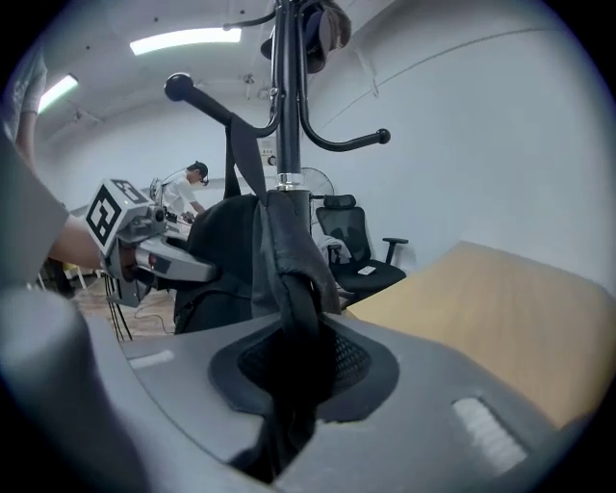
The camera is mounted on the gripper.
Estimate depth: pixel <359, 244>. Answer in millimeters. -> 1327 millimeters
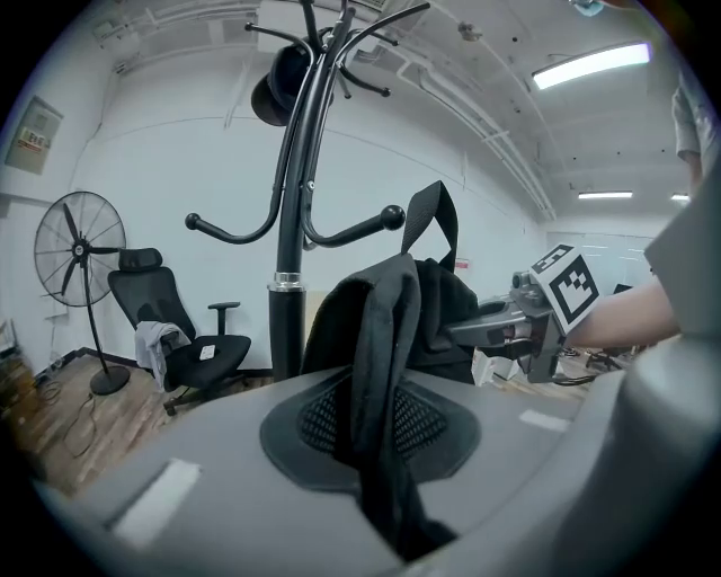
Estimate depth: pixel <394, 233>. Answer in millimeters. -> 1486 millimeters
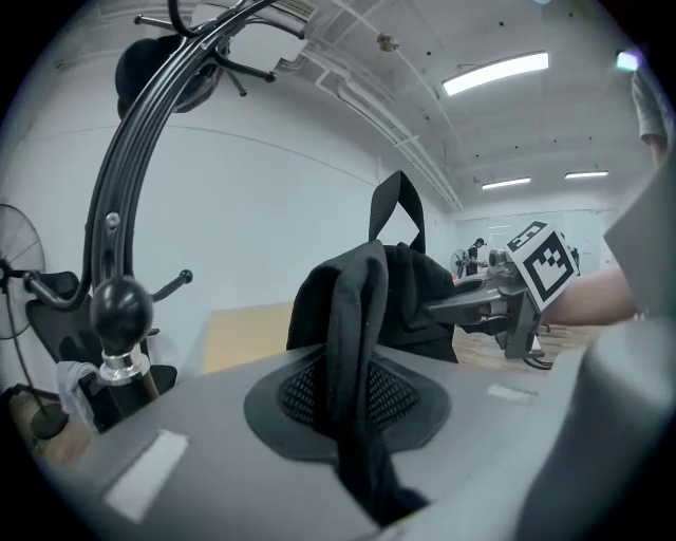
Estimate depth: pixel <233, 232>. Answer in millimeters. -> 995 millimeters
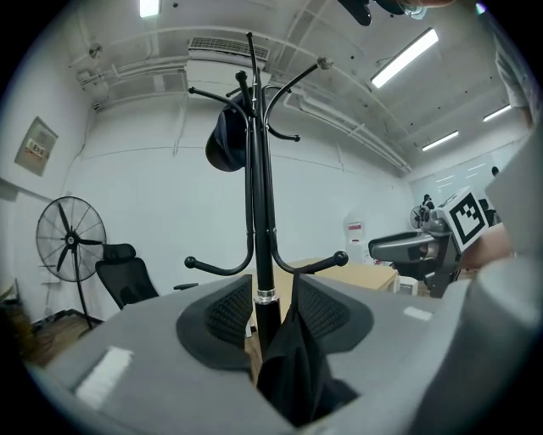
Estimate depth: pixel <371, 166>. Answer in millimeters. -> 2483 millimeters
